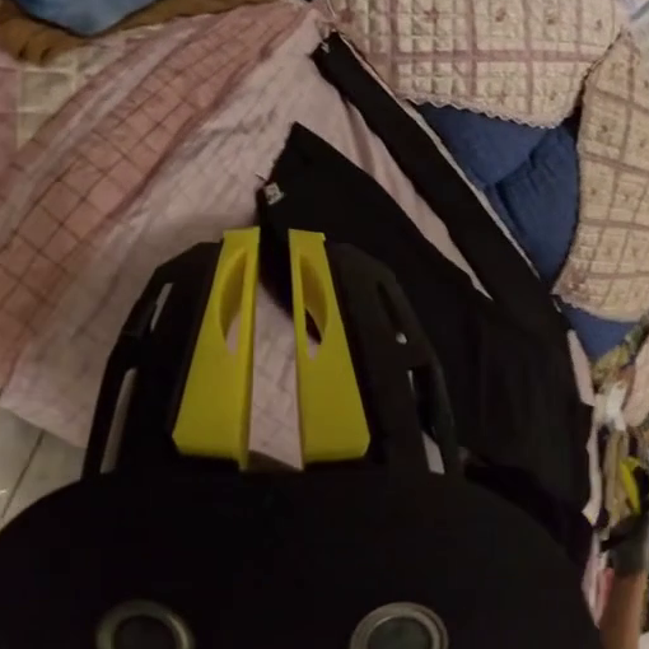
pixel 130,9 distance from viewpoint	22 centimetres.
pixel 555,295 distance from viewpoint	135 centimetres.
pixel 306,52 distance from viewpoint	50 centimetres.
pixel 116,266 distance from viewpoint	23 centimetres.
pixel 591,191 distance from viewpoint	101 centimetres.
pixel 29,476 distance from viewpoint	69 centimetres.
